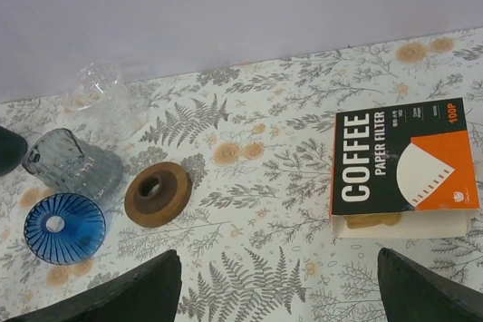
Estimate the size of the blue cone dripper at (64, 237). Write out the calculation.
Real span: about 9.3 cm
Endpoints: (64, 193), (64, 264)
Span in pixels = 264 - 193 = 71 px
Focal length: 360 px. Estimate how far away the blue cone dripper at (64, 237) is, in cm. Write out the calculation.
Distance = focal length * real span / span in pixels = 360 * 9.3 / 71 = 47.2 cm
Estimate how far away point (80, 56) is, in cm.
61.6
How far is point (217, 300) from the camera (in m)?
0.404
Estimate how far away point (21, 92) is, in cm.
72.7
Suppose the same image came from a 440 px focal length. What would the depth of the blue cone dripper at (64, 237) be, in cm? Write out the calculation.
Distance = focal length * real span / span in pixels = 440 * 9.3 / 71 = 57.6 cm
